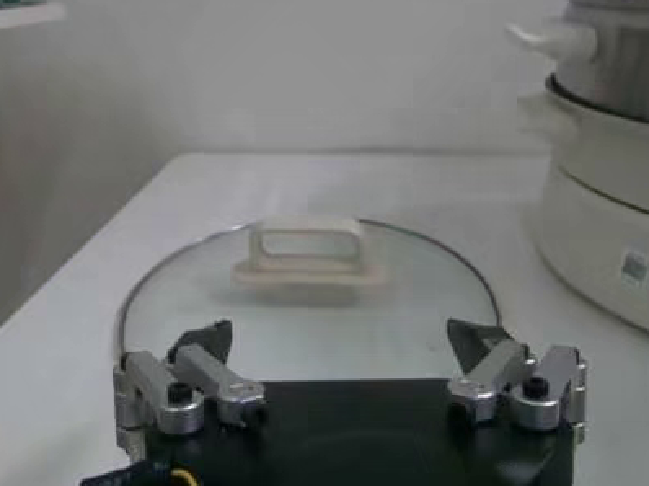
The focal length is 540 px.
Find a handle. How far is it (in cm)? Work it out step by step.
Pixel: (563, 39)
Edge pixels: (512, 40), (597, 40)
Span in pixels = 597 - 512 = 85 px
True span: about 5.6 cm
Depth = focal length * true span / span in pixels = 540 * 5.6 / 85 = 35.6 cm
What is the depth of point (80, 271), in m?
0.480
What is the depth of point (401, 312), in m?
0.402
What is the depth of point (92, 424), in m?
0.312
